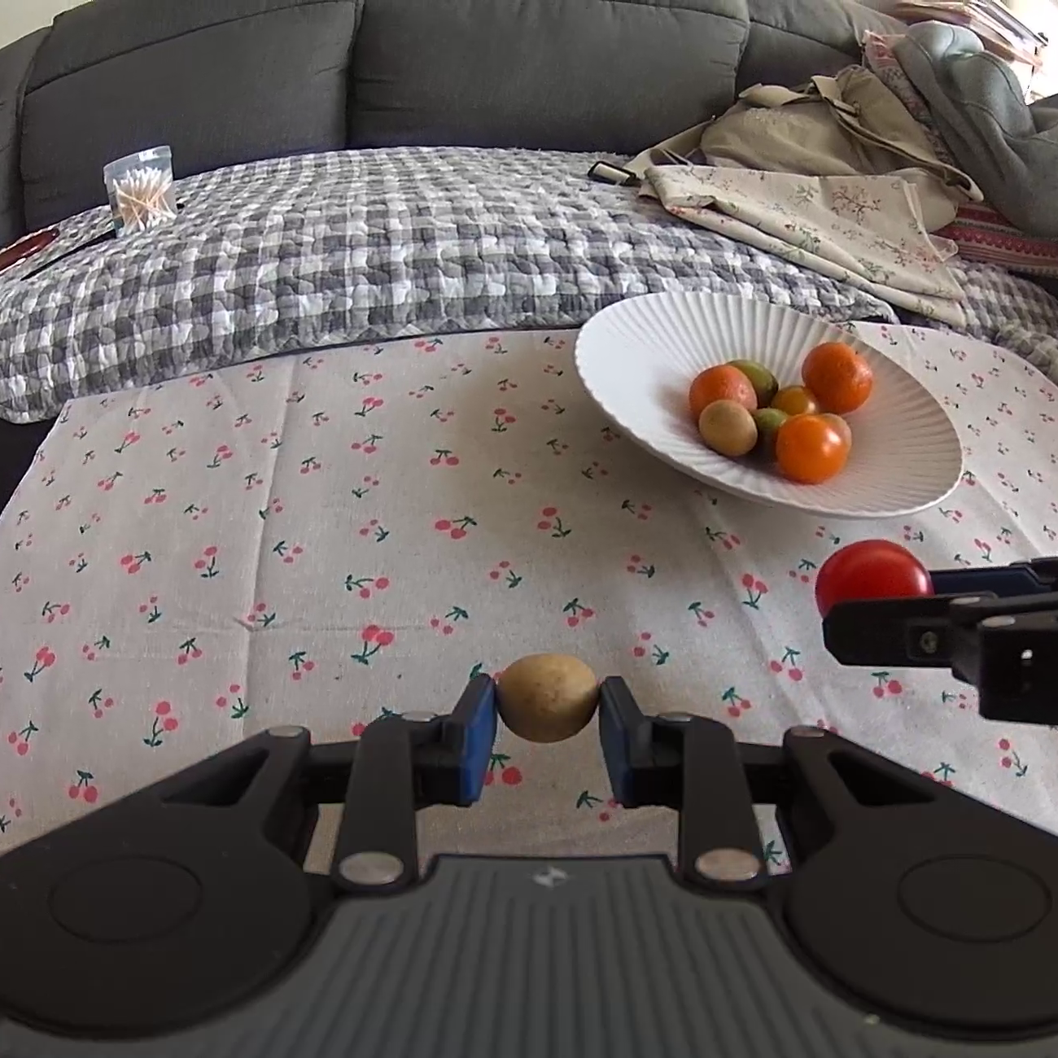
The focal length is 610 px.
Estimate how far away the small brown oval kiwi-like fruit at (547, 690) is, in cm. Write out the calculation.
Physical size ≈ 2.2 cm
Endpoints: (547, 653), (547, 742)
Apparent size = 742 - 653 = 89 px
Depth = focal length × physical size / apparent size = 610 × 2.2 / 89 = 15.1 cm
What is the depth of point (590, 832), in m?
0.172
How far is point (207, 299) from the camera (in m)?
0.335
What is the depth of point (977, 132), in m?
0.448
